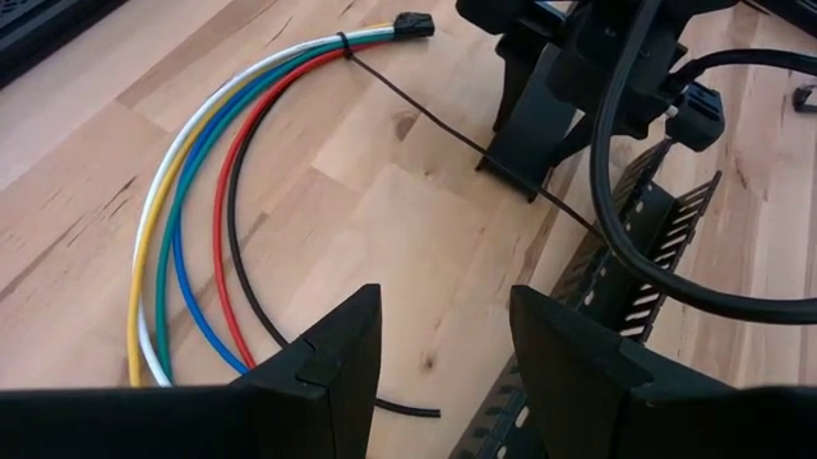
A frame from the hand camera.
Q1. How far is the thin dark ziptie near <430, 116> from the end effector fingertips? Measure in centimeters. Roughly is fine. Don't use digits.
A1. Twenty-five centimetres.

